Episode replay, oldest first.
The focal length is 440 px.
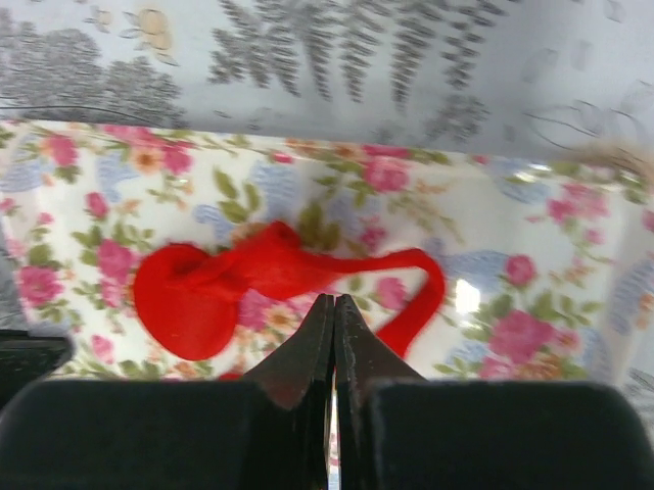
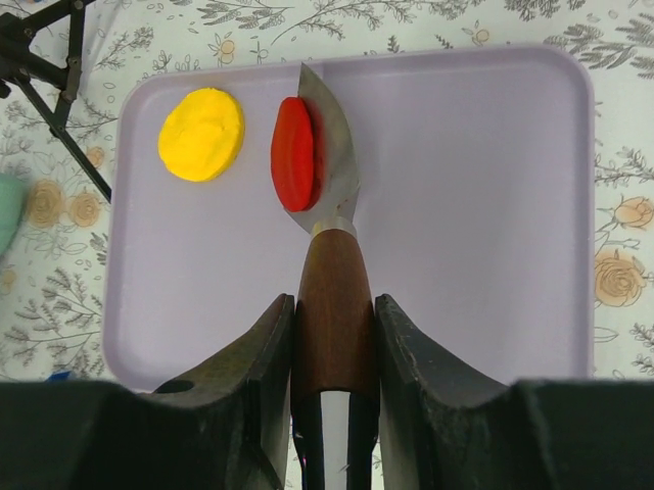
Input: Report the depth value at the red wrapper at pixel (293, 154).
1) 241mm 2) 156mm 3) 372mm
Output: 1
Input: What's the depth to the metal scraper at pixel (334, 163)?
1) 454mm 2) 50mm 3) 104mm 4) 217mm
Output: 4
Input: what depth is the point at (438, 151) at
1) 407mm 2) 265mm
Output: 2
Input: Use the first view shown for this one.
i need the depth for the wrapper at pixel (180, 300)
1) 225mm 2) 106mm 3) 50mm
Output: 1
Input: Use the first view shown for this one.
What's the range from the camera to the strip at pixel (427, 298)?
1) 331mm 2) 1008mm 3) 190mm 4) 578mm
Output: 3
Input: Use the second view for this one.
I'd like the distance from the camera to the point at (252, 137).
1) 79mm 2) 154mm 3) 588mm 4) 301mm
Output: 4
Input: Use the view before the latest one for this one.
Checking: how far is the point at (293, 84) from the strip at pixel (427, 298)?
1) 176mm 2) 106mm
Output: 2
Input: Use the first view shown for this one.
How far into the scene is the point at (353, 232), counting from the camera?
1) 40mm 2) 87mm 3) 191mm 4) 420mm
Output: 3
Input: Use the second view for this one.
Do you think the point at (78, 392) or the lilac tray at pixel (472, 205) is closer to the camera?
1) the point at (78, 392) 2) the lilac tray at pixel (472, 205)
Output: 1
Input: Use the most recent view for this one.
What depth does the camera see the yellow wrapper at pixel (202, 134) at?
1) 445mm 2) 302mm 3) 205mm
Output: 2
